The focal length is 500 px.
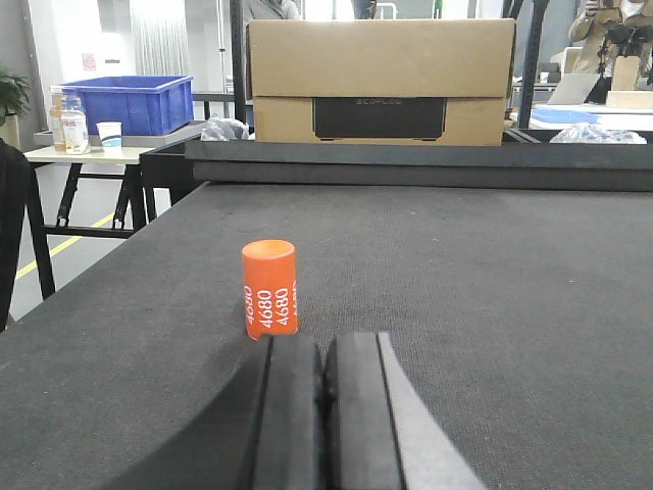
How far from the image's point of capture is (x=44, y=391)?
0.38 meters

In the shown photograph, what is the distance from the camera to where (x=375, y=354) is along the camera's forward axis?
0.10 metres

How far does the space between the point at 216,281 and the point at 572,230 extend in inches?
19.59

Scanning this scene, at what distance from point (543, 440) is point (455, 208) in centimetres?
50.9

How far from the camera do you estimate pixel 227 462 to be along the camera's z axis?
0.07 meters

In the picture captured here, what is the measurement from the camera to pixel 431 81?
0.89 m

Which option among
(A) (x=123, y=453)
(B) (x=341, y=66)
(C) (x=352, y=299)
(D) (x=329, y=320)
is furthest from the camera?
(B) (x=341, y=66)

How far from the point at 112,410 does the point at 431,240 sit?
445mm

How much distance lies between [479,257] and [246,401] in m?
0.57

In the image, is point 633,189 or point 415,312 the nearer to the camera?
point 415,312

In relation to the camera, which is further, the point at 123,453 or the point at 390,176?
the point at 390,176

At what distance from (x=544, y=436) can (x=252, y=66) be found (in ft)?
2.54

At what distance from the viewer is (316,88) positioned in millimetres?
903

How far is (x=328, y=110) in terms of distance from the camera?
916 mm

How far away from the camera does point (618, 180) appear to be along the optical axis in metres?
0.89

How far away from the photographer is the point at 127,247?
2.169ft

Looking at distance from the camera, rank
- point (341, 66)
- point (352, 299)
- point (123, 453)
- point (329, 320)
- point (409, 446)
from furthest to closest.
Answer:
point (341, 66), point (352, 299), point (329, 320), point (123, 453), point (409, 446)

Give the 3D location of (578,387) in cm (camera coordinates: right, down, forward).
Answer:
(19.5, 12.1, 37.8)

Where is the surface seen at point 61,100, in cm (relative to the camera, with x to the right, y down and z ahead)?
(-69.4, -34.0, 140.0)

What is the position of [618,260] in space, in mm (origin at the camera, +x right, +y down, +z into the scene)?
(361, 43, 607)

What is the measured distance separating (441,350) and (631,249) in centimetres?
37.5

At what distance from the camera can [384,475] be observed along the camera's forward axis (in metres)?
0.07

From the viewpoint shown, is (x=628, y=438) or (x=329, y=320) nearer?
(x=628, y=438)
